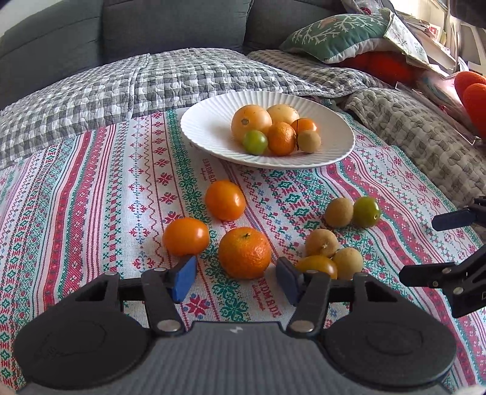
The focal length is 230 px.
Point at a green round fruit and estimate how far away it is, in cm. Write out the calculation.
Location: (255, 143)
Opposite edges: (243, 138), (267, 146)
Size in the image = √((267 - 243)² + (146 - 138)²) = 25 px
Real size ≈ 2.7 cm
Depth = focal length · real size / size in the image = 230 · 2.7 / 25 = 24.8 cm
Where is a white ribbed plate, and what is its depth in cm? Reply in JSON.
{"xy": [206, 122], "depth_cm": 27.4}
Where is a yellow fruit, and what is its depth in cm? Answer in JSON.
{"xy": [348, 259], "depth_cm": 14.7}
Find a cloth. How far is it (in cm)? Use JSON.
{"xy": [91, 203], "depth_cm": 20.0}
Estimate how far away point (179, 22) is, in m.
0.598
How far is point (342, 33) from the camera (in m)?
0.401
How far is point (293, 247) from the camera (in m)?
0.179
